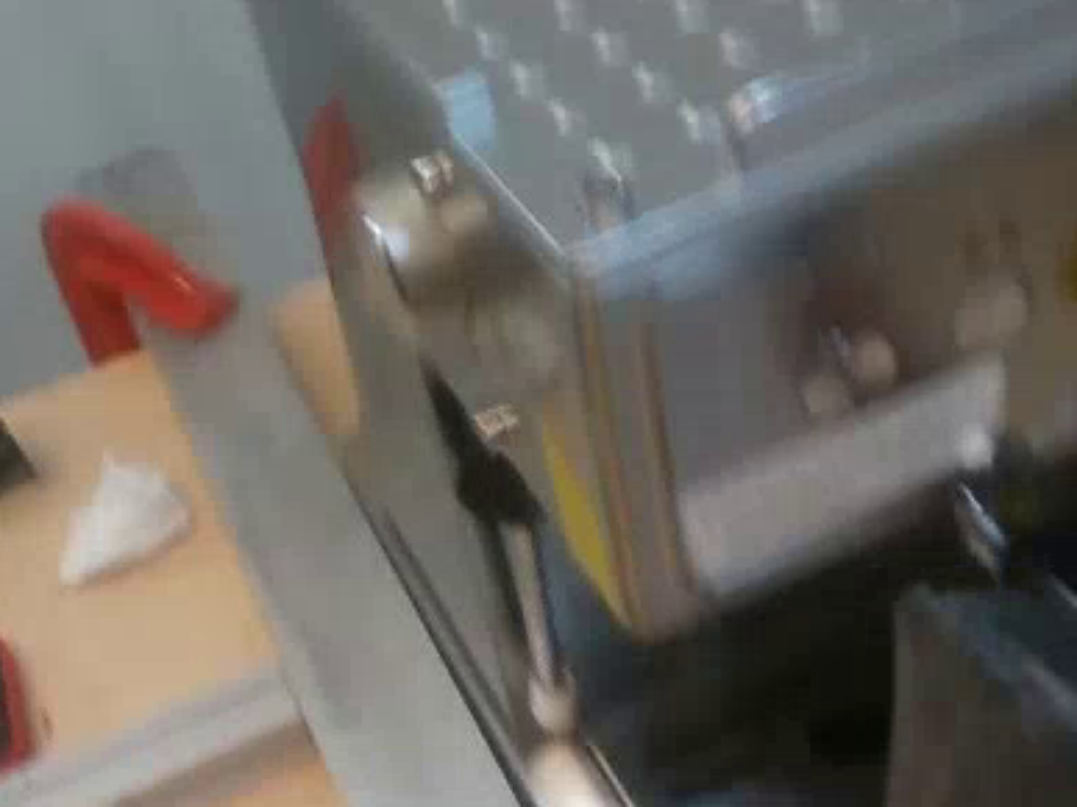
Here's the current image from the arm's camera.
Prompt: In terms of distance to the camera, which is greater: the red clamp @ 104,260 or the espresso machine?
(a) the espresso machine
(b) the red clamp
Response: (b)

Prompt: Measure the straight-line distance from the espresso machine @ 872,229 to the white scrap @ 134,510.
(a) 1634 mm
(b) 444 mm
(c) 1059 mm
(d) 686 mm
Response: (b)

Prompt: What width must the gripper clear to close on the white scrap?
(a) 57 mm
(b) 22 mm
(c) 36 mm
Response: (c)

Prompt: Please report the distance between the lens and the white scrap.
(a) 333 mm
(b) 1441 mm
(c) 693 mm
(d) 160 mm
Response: (c)

